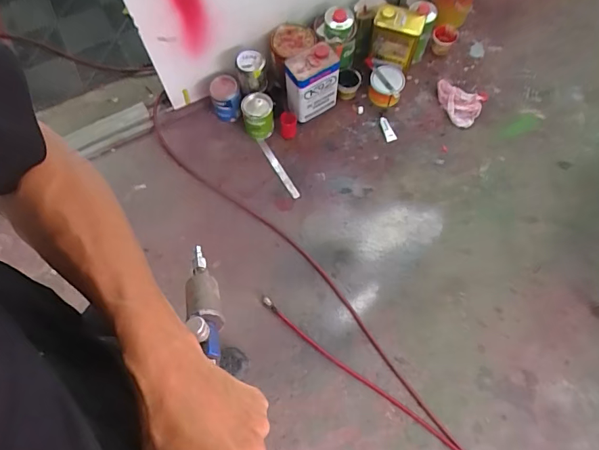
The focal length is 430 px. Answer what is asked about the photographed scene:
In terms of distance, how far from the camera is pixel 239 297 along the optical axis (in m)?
1.382

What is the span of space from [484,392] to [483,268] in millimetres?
386

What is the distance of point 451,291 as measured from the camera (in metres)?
1.387

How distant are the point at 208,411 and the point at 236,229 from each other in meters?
1.180

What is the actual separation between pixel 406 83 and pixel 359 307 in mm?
963

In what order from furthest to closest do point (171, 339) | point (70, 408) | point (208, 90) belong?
point (208, 90) > point (171, 339) > point (70, 408)

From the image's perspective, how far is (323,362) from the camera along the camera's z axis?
1.329 m

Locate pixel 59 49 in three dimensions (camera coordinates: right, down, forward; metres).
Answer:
(-1.217, -0.889, 2.172)

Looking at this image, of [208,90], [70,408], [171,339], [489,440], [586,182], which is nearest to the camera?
[70,408]

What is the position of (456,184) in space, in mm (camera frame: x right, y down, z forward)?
(559, -144, 1537)

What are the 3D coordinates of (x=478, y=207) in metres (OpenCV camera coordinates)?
(0.623, -0.060, 1.506)

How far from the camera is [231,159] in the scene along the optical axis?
166.6 cm

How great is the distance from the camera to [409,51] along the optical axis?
1.600 metres

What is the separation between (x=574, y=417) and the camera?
128.0 cm

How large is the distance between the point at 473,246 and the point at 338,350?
0.571m

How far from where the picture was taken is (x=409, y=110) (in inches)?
66.67

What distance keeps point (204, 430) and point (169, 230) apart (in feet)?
4.121

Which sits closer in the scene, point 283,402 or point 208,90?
point 283,402

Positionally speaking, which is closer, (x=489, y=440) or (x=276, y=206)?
(x=489, y=440)

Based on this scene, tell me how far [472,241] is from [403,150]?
1.410 ft

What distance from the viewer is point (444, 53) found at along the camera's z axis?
1812 millimetres

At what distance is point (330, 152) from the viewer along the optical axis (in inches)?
65.72

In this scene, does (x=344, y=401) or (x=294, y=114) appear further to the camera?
(x=294, y=114)
